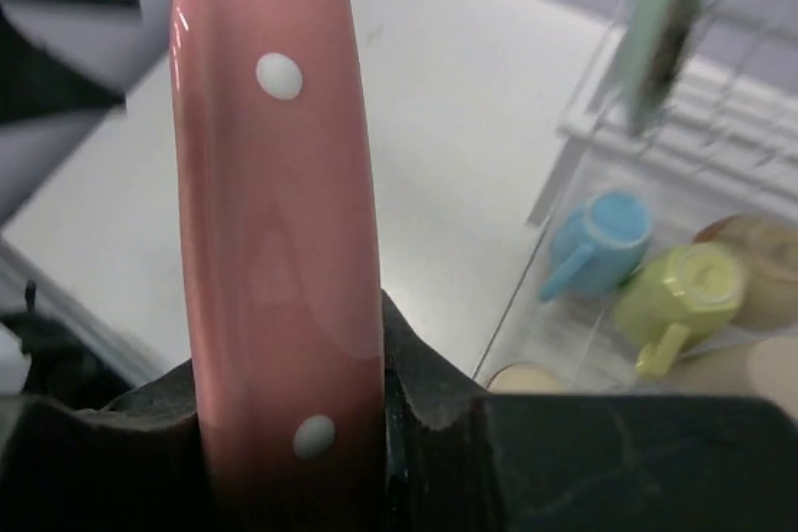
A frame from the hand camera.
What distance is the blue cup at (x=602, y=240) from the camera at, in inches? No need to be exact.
around 19 inches
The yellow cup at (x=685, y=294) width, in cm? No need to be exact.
around 7 centimetres
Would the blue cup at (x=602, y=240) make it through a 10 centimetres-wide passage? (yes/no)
yes
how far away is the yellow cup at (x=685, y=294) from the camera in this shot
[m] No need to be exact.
around 0.44 metres
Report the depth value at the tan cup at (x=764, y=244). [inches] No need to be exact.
around 19 inches
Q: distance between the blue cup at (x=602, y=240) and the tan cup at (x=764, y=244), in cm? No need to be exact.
around 15 centimetres
